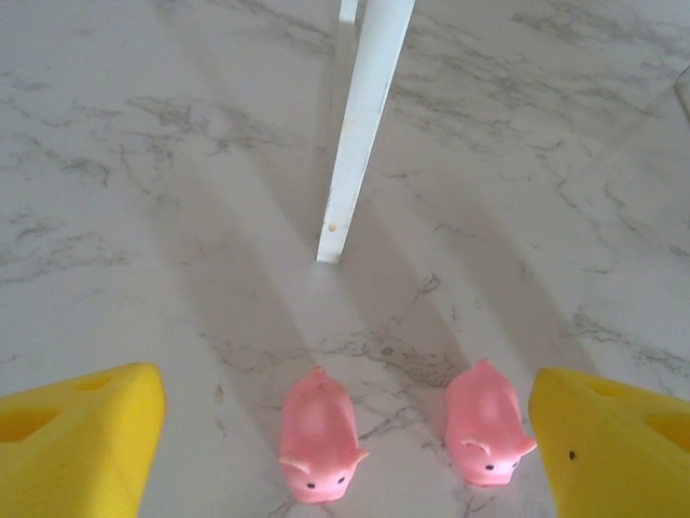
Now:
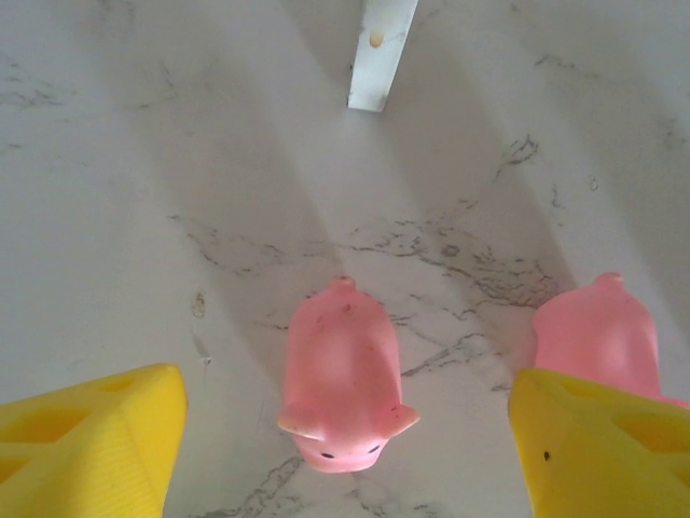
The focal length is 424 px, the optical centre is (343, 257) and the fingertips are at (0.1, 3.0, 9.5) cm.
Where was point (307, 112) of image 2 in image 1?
[290, 265]
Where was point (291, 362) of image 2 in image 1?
[285, 423]
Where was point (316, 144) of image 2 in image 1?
[296, 284]
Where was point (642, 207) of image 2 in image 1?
[510, 317]
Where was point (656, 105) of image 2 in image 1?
[512, 252]
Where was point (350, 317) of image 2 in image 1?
[323, 391]
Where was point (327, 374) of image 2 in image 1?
[309, 428]
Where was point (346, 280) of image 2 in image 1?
[319, 368]
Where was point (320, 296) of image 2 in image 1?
[302, 381]
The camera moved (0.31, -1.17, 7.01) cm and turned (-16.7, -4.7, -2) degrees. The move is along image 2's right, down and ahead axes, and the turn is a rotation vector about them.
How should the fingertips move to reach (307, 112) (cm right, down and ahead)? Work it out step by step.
Same point in image 1: (290, 265)
Lens distortion: small
With the camera's turn undone = (290, 265) rotated by (16.7, 4.7, 2) degrees = (326, 137)
Parallax in y = 137 - 112 = 25 px
Pixels from centre = 137 - 257 = -120 px
Depth = (focal length * move down - pixels from centre * move ahead) / parallax = (424 * (-1.17) - (-120) * 7.01) / 25 = (-496.08 - (-841.2)) / 25 = 345.12 / 25 = 13.8 cm
Right of the camera = (x - centre x) * depth / focal length = (307 - 343) * 13.8 / 424 = -1.2 cm
Down from the camera = (y - centre y) * depth / focal length = (112 - 257) * 13.8 / 424 = -4.7 cm
From the fingertips = (right, down, depth) - fingertips = (-1.2, -4.7, 13.8) - (0.1, 3.0, 9.5) = (-1.3, -7.7, 4.3) cm
If I closed now, would that point be between the fingertips? no
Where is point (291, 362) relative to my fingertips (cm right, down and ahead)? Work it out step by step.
Same point in image 1: (285, 423)
Lens distortion: small
With the camera's turn undone = (285, 423) rotated by (16.7, 4.7, 2) degrees = (320, 290)
Parallax in y = 290 - 362 = -72 px
Pixels from centre = 290 - 257 = 33 px
Depth = (focal length * move down - pixels from centre * move ahead) / parallax = (424 * (-1.17) - 33 * 7.01) / (-72) = (-496.08 - 231.33) / (-72) = -727.41 / (-72) = 10.1 cm
Right of the camera = (x - centre x) * depth / focal length = (291 - 343) * 10.1 / 424 = -1.2 cm
Down from the camera = (y - centre y) * depth / focal length = (362 - 257) * 10.1 / 424 = 2.5 cm
From the fingertips = (right, down, depth) - fingertips = (-1.2, 2.5, 10.1) - (0.1, 3.0, 9.5) = (-1.3, -0.5, 0.6) cm
If I closed now, would that point be between the fingertips? maybe
